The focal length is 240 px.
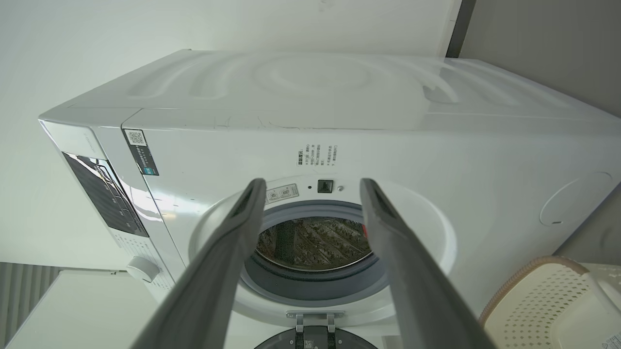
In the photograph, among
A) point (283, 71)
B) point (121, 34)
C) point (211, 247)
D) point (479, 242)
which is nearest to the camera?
point (211, 247)

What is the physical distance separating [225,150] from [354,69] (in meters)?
0.394

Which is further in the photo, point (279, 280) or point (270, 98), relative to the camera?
point (279, 280)

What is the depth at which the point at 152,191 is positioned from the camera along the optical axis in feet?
1.064

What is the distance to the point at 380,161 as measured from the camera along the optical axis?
300 millimetres

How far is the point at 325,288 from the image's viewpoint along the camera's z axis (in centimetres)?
58.2

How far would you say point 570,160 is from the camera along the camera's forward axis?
0.307 meters

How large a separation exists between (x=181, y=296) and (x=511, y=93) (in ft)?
1.879

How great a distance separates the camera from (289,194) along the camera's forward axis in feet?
1.167

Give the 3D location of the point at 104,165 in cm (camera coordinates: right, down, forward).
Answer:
(-26.4, -0.8, 30.1)

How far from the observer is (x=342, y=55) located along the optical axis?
70.0 centimetres

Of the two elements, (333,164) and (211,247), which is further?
(333,164)

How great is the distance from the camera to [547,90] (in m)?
0.464

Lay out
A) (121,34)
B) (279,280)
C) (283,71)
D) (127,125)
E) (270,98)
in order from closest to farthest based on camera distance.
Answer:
(127,125), (270,98), (283,71), (279,280), (121,34)

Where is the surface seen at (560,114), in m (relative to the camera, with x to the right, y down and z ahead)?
(0.386, -0.088, 0.347)

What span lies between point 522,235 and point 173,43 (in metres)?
1.008

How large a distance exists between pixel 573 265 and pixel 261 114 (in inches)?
18.45

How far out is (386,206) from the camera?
0.092m

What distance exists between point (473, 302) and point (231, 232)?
0.674m

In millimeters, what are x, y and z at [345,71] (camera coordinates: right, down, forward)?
(80, -223, 527)

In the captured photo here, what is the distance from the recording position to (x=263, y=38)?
0.750m

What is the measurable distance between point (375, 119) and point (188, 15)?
721 mm
